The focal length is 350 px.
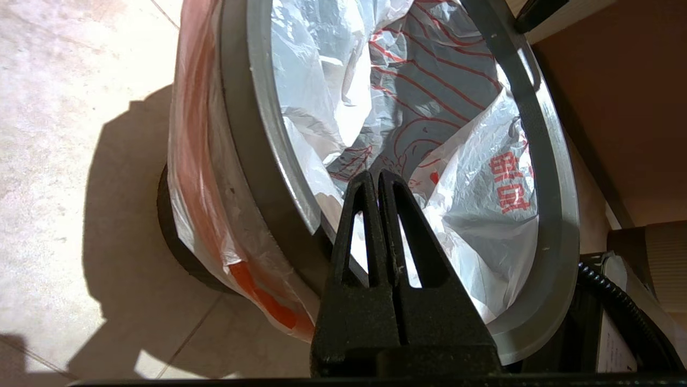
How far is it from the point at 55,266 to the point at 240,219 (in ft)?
0.867

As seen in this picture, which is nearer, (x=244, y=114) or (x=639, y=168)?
(x=244, y=114)

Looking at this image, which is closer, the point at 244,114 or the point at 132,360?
the point at 244,114

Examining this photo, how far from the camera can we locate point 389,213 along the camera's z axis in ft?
0.341

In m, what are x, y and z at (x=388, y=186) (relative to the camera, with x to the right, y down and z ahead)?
(0.016, -0.003, 0.112)

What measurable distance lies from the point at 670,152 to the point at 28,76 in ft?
4.398

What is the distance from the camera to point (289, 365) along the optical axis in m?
0.392

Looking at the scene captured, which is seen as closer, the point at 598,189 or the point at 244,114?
the point at 244,114

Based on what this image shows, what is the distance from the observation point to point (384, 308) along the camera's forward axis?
7.8 cm

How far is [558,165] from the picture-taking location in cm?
24.0

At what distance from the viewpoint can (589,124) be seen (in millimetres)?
1019

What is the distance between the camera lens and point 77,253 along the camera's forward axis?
0.955 ft

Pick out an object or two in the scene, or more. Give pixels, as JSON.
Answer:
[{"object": "bin", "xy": [171, 236]}]

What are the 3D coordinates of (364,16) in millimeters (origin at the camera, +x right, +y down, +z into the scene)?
(15, -112, 215)

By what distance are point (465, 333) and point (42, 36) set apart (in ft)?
1.326

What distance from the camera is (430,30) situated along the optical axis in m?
0.252

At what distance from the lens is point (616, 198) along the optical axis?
3.620 ft

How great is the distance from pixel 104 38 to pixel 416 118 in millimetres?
304
